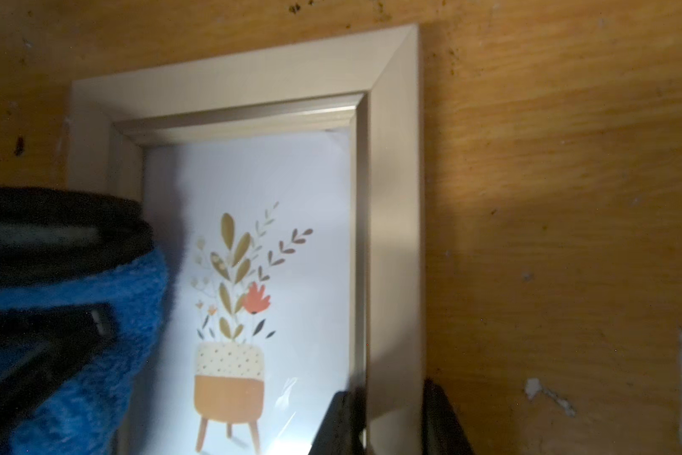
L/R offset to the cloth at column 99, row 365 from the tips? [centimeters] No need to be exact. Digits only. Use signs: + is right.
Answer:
-9
